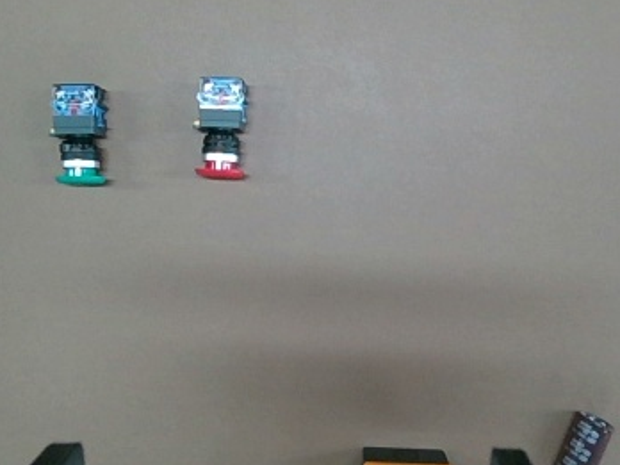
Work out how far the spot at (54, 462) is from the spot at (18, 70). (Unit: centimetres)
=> around 50.2 cm
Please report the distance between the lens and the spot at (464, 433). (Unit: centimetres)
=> around 58.7 cm
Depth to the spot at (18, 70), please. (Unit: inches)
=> around 22.5 in
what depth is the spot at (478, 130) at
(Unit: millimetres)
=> around 562 mm
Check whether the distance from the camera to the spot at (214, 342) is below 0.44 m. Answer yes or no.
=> no
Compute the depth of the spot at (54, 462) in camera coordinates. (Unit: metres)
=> around 0.142 m
